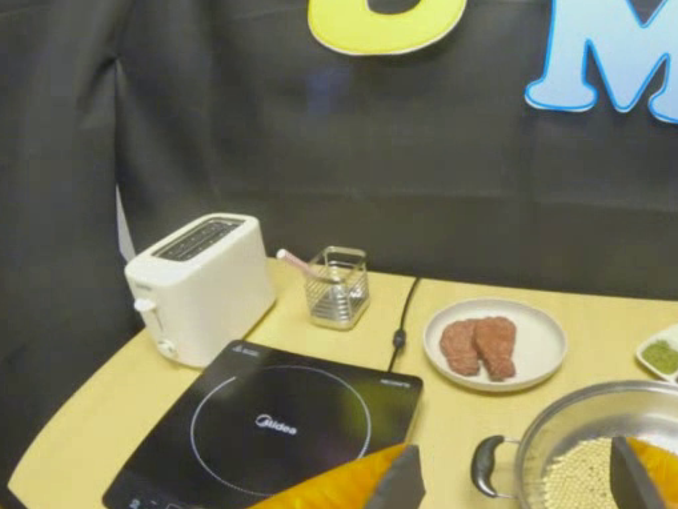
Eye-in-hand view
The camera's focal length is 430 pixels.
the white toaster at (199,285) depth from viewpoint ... 23.5 in
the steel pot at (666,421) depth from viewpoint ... 13.9 in
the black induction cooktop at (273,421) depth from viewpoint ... 18.5 in
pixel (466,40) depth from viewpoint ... 24.9 in
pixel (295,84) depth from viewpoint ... 31.6 in
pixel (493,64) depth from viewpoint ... 24.8 in
